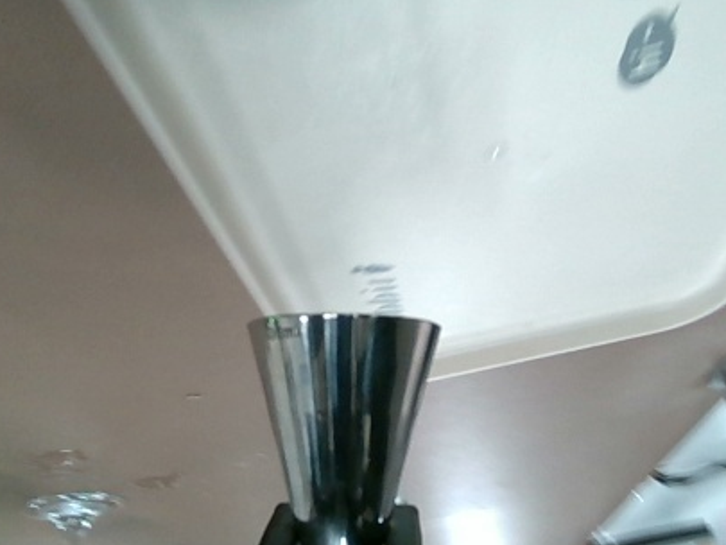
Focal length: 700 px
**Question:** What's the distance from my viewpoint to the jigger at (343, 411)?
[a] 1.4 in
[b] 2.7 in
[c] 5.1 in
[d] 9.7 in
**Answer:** c

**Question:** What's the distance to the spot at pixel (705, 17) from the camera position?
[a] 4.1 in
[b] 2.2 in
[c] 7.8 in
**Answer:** c

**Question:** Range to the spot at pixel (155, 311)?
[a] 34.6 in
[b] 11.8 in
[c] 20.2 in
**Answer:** b

